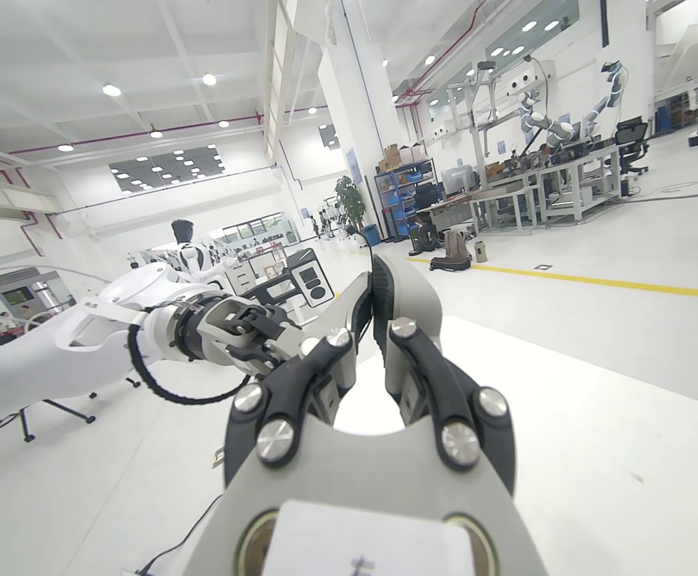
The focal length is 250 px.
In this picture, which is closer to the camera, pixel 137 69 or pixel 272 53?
pixel 137 69

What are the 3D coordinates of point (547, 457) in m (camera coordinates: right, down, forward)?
(0.262, 0.278, 0.360)

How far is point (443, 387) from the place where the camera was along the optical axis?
6.8cm

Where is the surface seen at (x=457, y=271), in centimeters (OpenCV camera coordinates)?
(106.1, 2.8, 293.6)

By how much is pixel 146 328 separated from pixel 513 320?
81.28 inches

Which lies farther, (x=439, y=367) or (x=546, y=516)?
(x=546, y=516)

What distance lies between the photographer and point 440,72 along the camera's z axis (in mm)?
6227

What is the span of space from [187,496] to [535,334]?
2.19 m

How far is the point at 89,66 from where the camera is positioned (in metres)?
3.97

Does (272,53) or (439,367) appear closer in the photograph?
(439,367)

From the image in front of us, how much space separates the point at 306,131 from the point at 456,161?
4.22 meters

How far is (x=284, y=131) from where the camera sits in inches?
268.12

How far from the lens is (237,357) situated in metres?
0.18

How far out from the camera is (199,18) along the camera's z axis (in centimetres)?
412.2

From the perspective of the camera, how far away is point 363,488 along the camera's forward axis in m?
0.05

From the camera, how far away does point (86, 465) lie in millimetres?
1693

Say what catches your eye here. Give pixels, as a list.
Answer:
- thin zip tie (372,259)

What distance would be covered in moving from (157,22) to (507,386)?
21.447 feet
